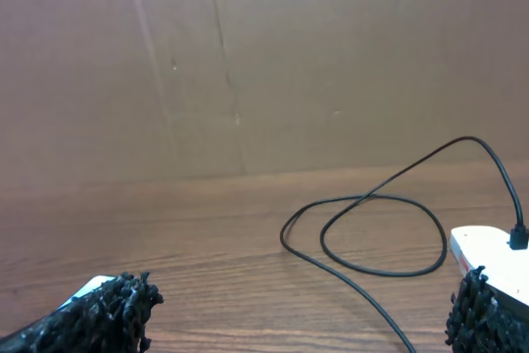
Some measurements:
How far is the black plug at (518,239) laterally from where the fingertips are? I need it in inches. Just the number. Use signs: + is left.
-7.7

How far in the gripper's pointing direction does the black plug at (518,239) lie beyond the fingertips? I need it in inches. Just the number.
6.5

